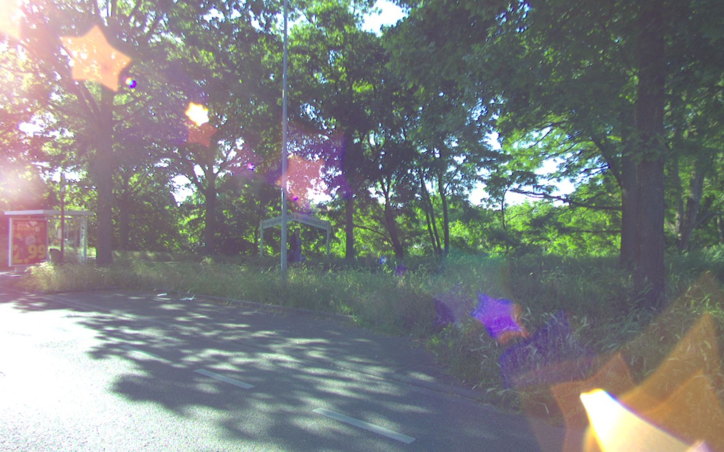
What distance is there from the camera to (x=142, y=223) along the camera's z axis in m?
31.1

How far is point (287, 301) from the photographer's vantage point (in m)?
9.46

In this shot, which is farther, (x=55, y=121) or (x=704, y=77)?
(x=55, y=121)

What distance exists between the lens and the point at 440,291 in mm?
7527

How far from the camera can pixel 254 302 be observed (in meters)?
10.0

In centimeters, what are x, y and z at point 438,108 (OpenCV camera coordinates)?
(87, -131, 544)

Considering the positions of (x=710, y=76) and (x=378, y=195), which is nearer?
(x=710, y=76)

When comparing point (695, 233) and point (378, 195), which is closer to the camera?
point (378, 195)

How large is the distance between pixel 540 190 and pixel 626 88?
17454 mm

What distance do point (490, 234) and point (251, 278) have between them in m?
17.2

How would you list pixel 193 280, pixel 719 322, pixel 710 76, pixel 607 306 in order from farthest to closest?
1. pixel 193 280
2. pixel 607 306
3. pixel 719 322
4. pixel 710 76

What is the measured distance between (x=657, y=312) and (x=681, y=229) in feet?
84.5

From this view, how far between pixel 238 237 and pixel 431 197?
1095cm

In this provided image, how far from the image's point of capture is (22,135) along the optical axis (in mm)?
23744

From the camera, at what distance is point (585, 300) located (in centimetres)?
578

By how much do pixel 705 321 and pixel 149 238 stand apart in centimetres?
3111

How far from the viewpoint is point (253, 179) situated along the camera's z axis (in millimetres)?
18047

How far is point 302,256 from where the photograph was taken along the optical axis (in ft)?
51.1

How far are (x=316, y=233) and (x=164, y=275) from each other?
47.8 feet

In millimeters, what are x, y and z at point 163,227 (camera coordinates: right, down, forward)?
(-14321, 99, 33318)

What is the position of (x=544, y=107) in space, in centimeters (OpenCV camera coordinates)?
(311, -197, 821)

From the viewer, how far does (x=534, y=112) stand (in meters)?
8.21

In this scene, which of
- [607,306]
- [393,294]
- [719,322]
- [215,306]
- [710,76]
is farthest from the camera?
[215,306]
